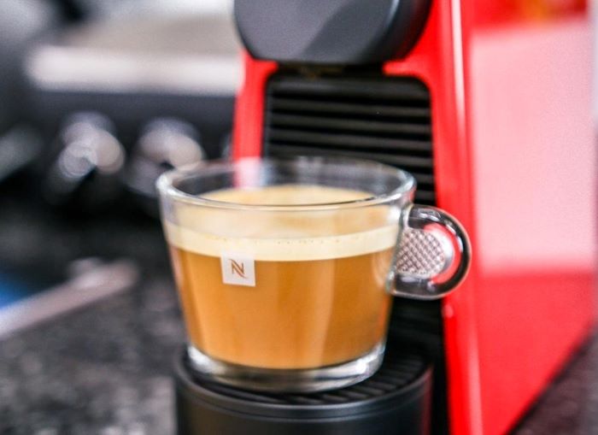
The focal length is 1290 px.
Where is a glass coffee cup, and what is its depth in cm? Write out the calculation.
Position in the image: (301, 265)
Opposite edges: (175, 278), (467, 249)
Apparent size = √((467 - 175)² + (278 - 249)²) = 293 px
Actual size ≈ 9.7 cm
Distance = focal length · actual size / apparent size = 1290 · 9.7 / 293 = 42.7 cm
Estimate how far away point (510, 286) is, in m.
0.470
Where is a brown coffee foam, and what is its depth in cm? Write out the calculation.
Position in the image: (284, 226)
Opposite edges: (164, 226), (396, 226)
Apparent size = 396 - 164 = 232 px
Actual size ≈ 7.6 cm
Distance = focal length · actual size / apparent size = 1290 · 7.6 / 232 = 42.3 cm
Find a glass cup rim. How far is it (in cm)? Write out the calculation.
Position in the image: (230, 164)
Opposite edges: (155, 185), (414, 185)
Apparent size = 414 - 155 = 259 px
Actual size ≈ 8.9 cm
Distance = focal length · actual size / apparent size = 1290 · 8.9 / 259 = 44.3 cm
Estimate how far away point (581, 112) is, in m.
0.552
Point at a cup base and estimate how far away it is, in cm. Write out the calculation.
Position in the image: (288, 376)
Opposite edges: (190, 367), (373, 373)
Apparent size = √((373 - 190)² + (373 - 367)²) = 183 px
Actual size ≈ 6.1 cm
Distance = focal length · actual size / apparent size = 1290 · 6.1 / 183 = 43.0 cm
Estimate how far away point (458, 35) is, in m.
0.431
